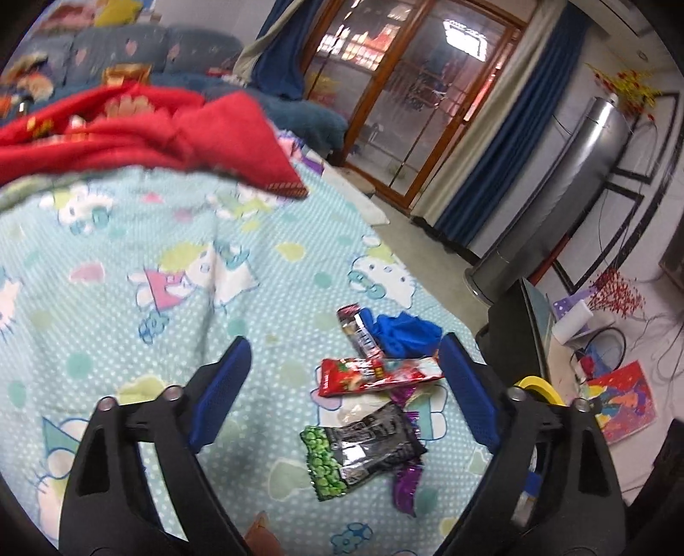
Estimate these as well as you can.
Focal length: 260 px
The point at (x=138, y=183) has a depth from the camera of 22.7 cm.
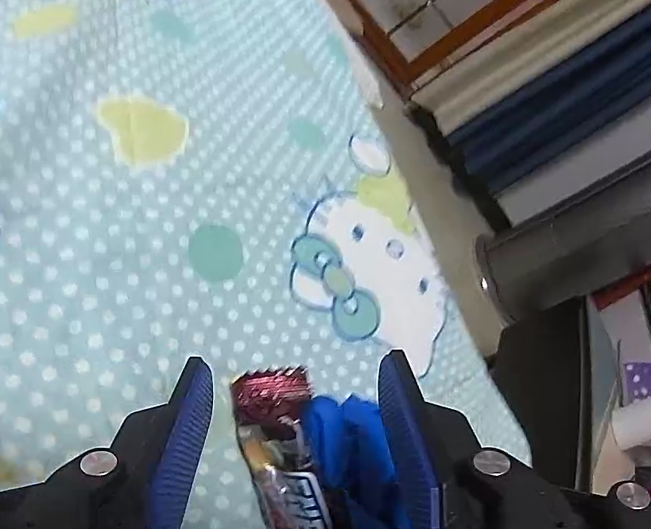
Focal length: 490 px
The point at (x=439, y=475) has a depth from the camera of 7.7 cm.
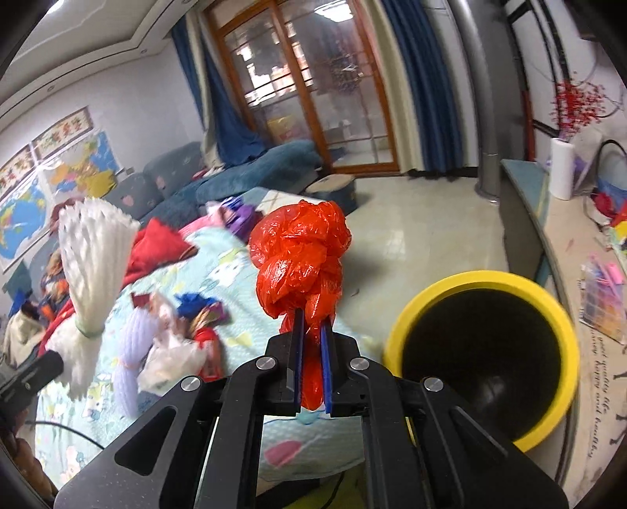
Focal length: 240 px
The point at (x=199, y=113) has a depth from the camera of 213.2 cm.
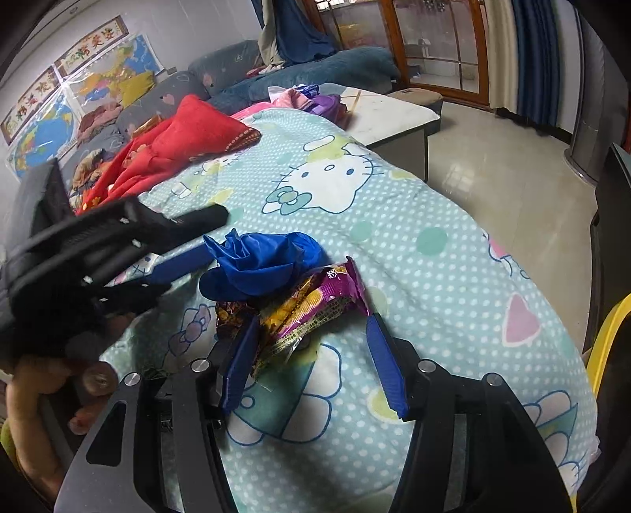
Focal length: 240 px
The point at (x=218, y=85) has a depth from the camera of 189.8 cm.
